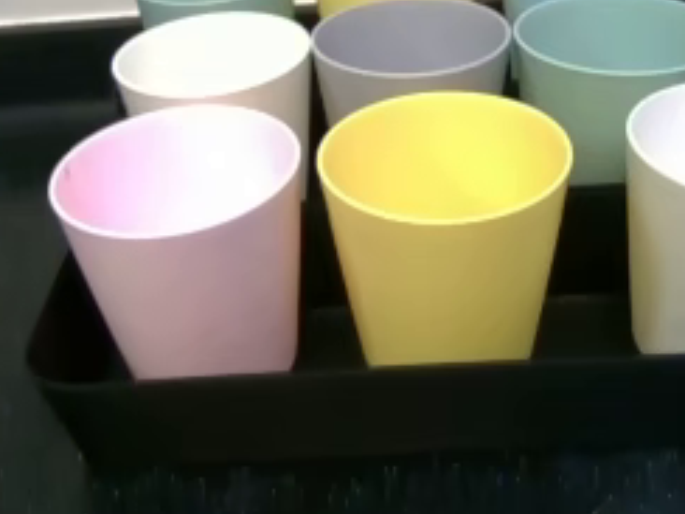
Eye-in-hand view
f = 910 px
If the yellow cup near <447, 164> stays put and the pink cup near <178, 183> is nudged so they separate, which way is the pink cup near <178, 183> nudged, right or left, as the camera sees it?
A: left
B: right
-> A
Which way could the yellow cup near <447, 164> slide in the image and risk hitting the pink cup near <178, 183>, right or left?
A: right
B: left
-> B
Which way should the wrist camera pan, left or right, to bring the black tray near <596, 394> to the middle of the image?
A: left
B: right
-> B
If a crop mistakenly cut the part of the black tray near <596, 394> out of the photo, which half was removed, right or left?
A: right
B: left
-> A
